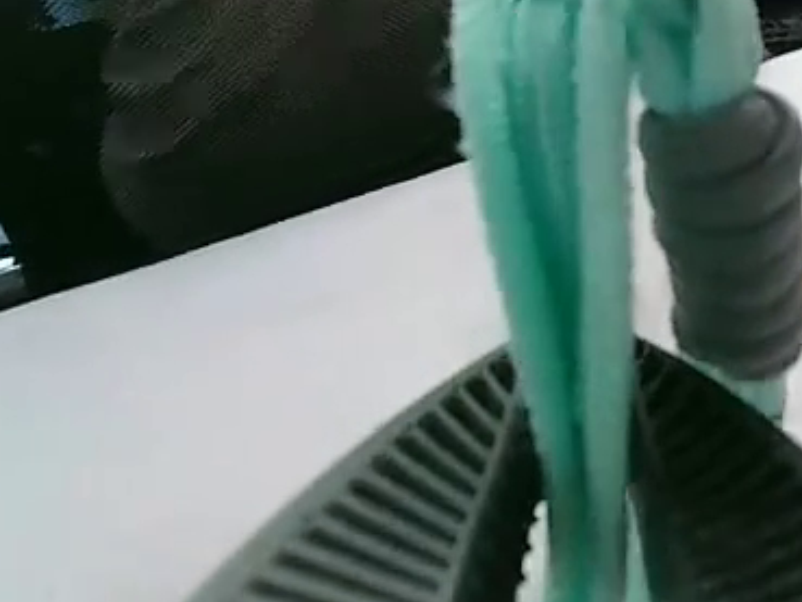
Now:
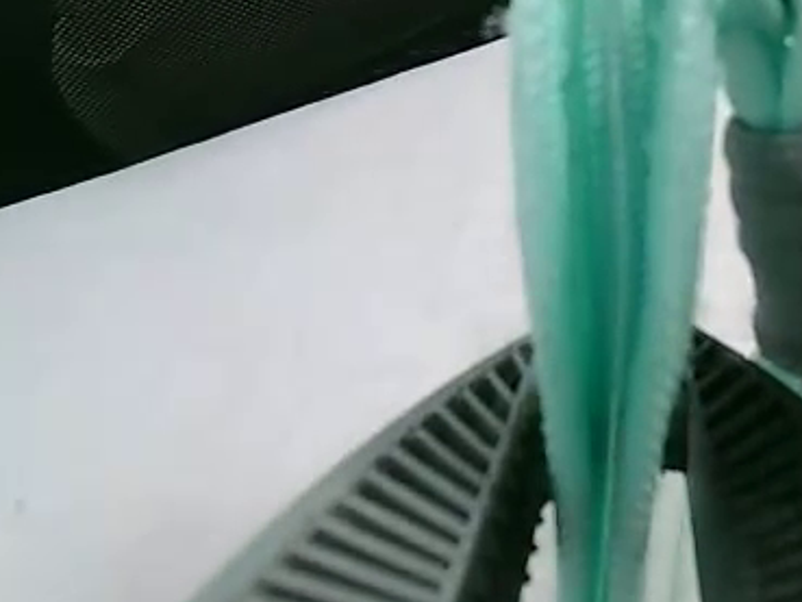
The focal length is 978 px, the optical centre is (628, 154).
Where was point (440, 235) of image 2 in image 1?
[471, 332]
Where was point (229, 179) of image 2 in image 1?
[266, 272]
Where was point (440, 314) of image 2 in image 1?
hidden
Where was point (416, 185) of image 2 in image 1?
[449, 281]
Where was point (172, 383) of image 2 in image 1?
[198, 478]
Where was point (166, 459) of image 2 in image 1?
[187, 557]
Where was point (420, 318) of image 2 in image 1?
hidden
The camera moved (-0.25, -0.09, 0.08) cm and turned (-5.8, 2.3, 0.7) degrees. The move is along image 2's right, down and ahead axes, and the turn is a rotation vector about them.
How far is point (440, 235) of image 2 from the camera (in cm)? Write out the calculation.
Same point in image 1: (471, 332)
Lens distortion: small
Without the rotation = (471, 332) rotated by (5.8, -2.3, -0.7) degrees = (434, 234)
Parallax in x = 434 - 440 = -6 px, too small to triangulate
Depth by eye ≈ 40.1 cm
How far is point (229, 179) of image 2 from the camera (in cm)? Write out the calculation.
Same point in image 1: (266, 272)
Lens distortion: small
Without the rotation = (266, 272) rotated by (5.8, -2.3, -0.7) degrees = (224, 178)
Parallax in x = 224 - 229 = -5 px, too small to triangulate
Depth by eye ≈ 45.0 cm
